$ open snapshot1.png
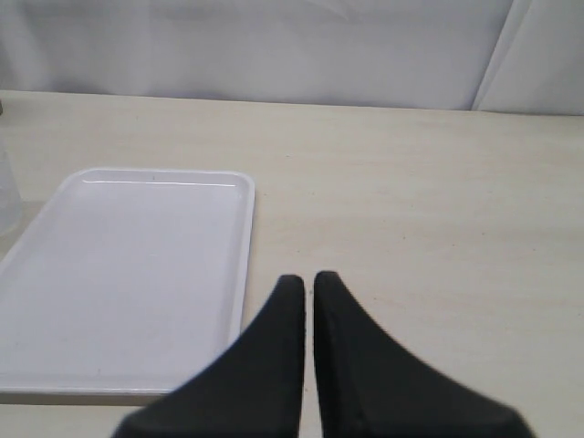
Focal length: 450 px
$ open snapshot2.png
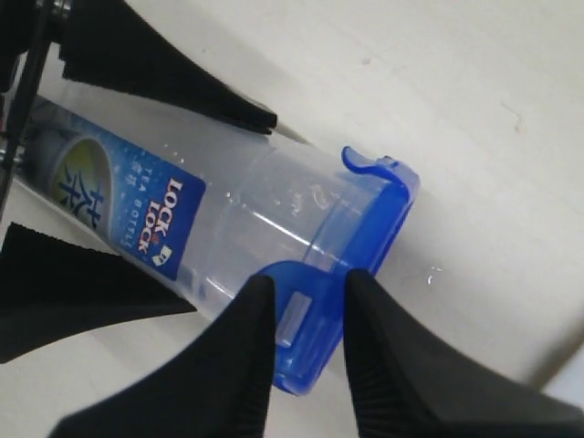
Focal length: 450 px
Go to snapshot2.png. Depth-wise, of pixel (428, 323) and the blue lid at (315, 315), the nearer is the blue lid at (315, 315).
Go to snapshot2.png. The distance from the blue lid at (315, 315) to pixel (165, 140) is 7 centimetres.
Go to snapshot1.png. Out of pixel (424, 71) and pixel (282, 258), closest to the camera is pixel (282, 258).
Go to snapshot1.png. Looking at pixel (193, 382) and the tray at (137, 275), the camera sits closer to pixel (193, 382).
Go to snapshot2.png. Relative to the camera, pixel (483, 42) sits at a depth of 19 centimetres.
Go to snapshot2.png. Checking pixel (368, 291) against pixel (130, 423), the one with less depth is pixel (130, 423).
